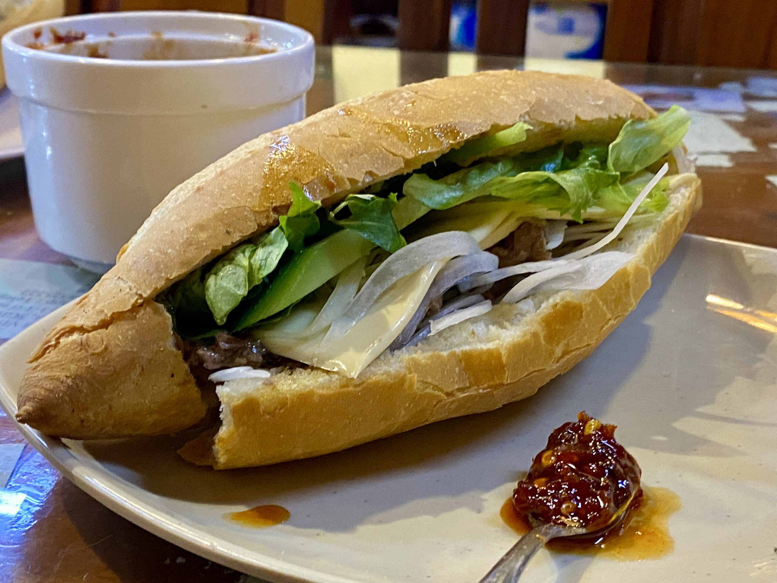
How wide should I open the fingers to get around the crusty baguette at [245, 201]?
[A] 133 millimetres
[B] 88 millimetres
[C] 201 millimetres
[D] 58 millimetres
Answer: B
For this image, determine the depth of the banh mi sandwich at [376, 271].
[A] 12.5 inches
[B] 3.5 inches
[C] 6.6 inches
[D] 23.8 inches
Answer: A
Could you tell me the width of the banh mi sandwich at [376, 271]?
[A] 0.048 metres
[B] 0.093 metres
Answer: B
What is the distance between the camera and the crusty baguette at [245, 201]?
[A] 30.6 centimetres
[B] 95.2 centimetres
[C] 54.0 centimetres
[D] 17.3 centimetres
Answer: A
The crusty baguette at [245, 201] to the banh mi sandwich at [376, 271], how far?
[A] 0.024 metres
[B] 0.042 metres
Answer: B
